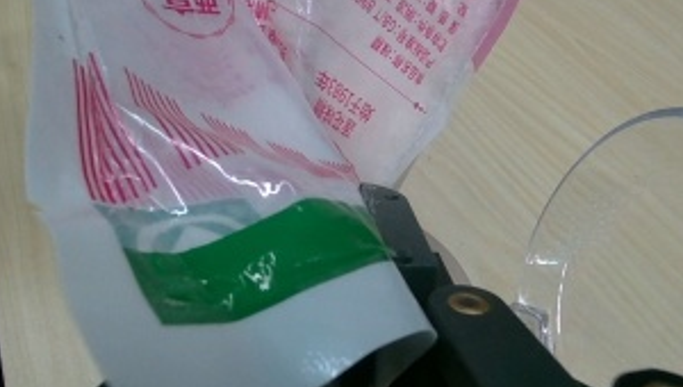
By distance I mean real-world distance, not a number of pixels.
How far is it from the point at [3, 26] over to the point at [46, 379]? No need to be exact. Answer in a sentence.
My estimate is 296 millimetres.
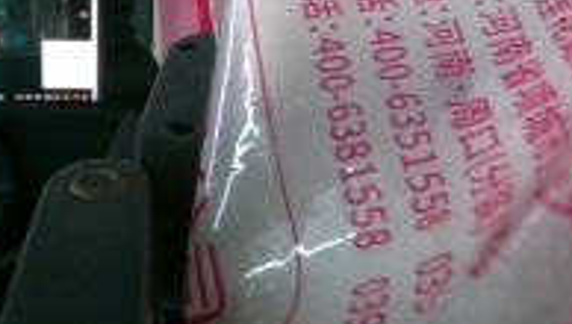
How far is it from the point at [1, 119] over to the point at [78, 101]? No need to be exact. Answer in a sentence.
My estimate is 241 millimetres.
